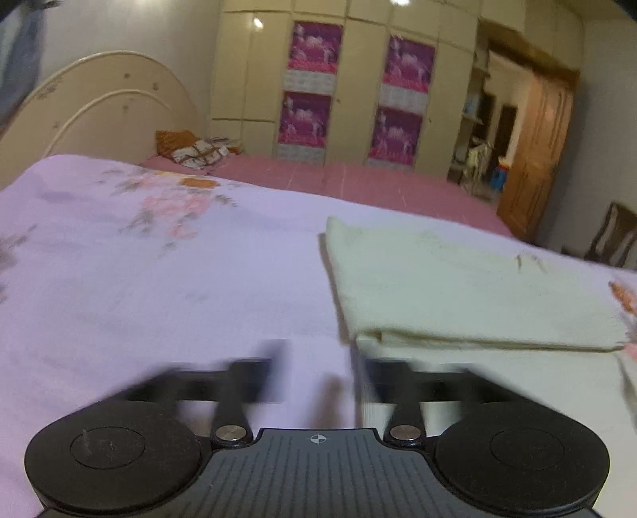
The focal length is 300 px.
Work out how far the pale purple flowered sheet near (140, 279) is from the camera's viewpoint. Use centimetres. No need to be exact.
20 centimetres
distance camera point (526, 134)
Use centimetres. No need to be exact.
238 centimetres
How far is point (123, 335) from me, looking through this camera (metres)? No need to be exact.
0.16 metres
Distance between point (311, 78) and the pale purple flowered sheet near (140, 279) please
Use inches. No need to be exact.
87 inches
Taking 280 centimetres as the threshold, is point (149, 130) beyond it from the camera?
no
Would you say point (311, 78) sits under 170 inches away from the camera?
yes
